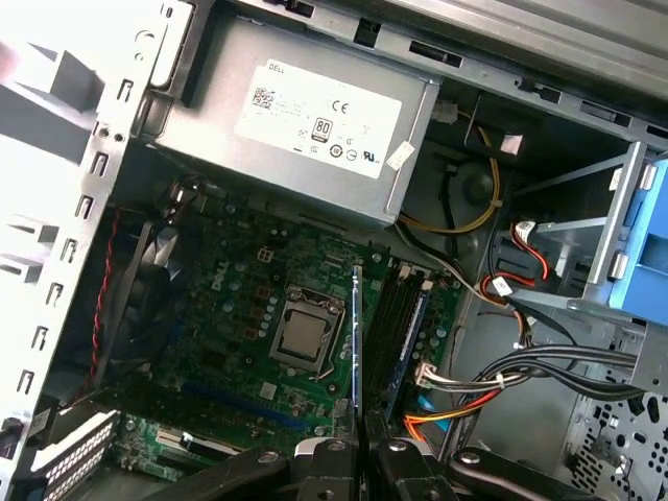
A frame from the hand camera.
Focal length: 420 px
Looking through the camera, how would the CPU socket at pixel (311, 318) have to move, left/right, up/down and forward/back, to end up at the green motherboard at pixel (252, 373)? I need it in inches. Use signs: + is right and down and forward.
[-2.0, 1.9, 0.1]

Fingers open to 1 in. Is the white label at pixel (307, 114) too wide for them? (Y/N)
Y

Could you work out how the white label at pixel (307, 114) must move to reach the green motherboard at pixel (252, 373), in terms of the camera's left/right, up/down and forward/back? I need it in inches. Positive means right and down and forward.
[-2.2, 6.8, 5.5]

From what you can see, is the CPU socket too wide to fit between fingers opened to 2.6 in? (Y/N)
N

